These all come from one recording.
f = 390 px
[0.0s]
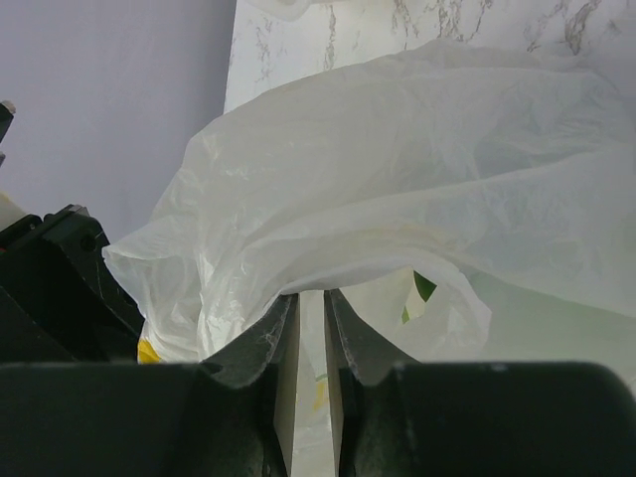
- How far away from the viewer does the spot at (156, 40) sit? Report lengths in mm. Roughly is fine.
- 623 millimetres
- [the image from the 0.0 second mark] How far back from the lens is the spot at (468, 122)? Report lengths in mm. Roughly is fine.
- 248 millimetres
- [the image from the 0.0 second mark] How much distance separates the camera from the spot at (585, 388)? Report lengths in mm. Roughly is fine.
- 32 millimetres
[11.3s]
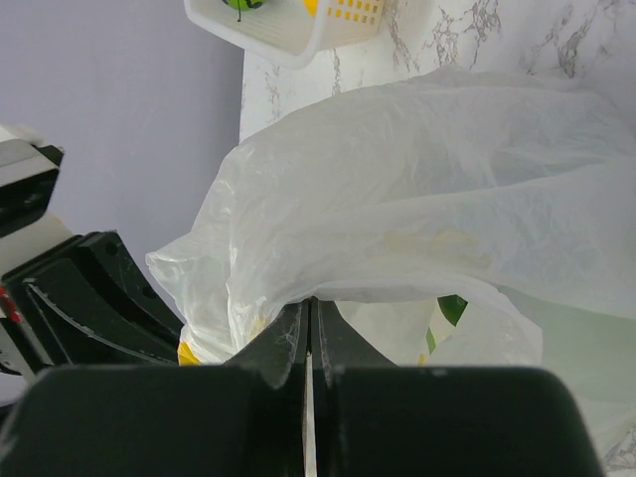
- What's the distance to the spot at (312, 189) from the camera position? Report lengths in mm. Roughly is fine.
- 170 millimetres
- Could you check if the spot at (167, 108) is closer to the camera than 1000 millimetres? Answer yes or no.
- yes
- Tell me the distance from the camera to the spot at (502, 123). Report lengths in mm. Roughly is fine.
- 248 millimetres
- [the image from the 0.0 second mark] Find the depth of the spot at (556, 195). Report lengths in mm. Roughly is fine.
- 230 millimetres
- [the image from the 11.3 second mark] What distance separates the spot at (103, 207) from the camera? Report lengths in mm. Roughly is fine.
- 690 millimetres
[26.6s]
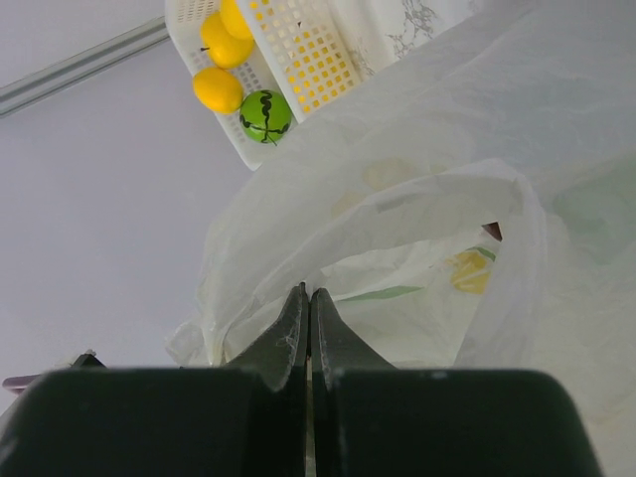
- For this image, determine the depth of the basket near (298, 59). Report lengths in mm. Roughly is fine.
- 383 millimetres
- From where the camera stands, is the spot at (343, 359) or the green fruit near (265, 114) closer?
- the spot at (343, 359)
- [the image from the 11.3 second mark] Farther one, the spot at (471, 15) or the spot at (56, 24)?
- the spot at (56, 24)
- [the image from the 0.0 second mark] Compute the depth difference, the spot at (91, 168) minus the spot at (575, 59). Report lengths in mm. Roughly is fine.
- 416 millimetres
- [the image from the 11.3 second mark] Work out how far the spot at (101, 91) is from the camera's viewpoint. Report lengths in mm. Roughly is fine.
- 607 millimetres
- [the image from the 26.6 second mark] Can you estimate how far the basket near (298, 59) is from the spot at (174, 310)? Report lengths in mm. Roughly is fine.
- 541 millimetres
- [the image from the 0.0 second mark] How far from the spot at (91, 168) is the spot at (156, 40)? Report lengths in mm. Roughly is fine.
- 245 millimetres
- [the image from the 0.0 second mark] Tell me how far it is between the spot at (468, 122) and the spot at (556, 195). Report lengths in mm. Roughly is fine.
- 69 millimetres
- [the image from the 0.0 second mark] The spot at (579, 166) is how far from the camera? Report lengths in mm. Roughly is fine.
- 236 millimetres
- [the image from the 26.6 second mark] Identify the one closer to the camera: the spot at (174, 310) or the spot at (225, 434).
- the spot at (225, 434)
